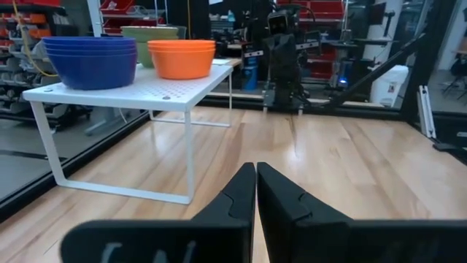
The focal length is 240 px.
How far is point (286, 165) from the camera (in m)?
0.451
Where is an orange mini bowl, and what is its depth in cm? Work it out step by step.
Pixel: (180, 65)
Edge pixels: (154, 64), (211, 64)
Size in pixels = 211 - 154 = 57 px
True size ≈ 9.7 cm
Distance from the camera = focal length * true size / size in pixels = 240 * 9.7 / 57 = 40.8 cm
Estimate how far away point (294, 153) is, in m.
0.498
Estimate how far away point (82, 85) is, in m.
0.318
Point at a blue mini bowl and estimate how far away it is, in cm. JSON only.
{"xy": [109, 52], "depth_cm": 30.8}
